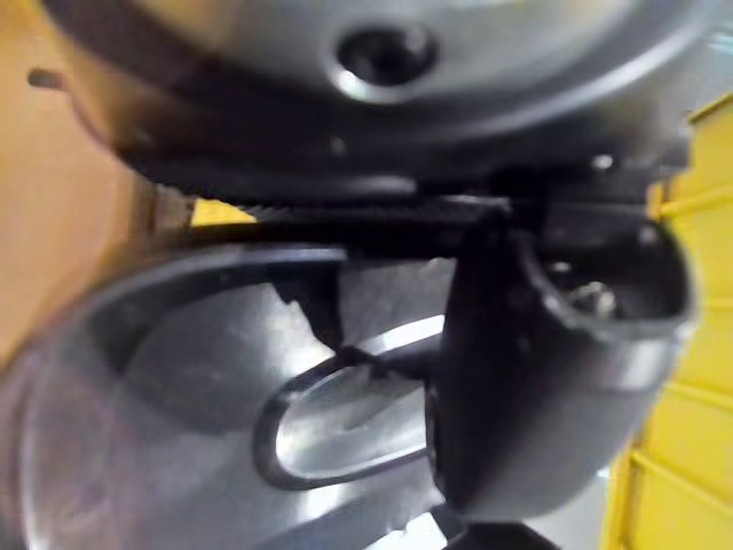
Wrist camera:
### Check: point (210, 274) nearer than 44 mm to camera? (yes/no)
No.

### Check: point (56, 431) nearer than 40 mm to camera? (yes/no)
No.

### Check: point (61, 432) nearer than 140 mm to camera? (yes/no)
Yes.

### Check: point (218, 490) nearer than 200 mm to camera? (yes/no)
Yes.

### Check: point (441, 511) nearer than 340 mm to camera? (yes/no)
Yes.

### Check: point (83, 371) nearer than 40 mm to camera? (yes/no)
No.

